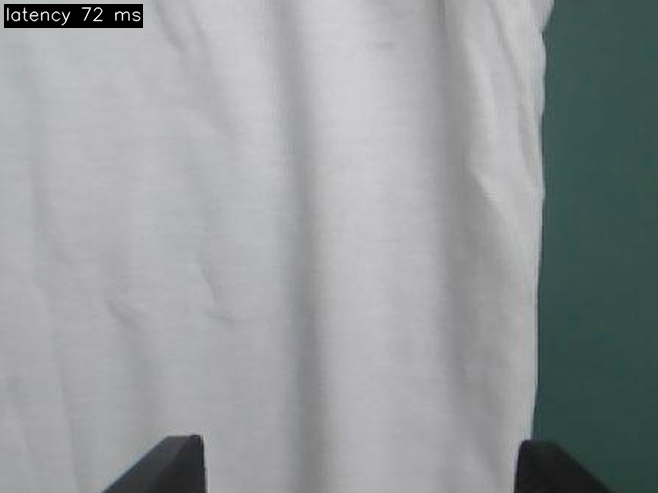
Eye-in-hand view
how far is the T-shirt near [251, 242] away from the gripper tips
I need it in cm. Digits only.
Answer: 10.5
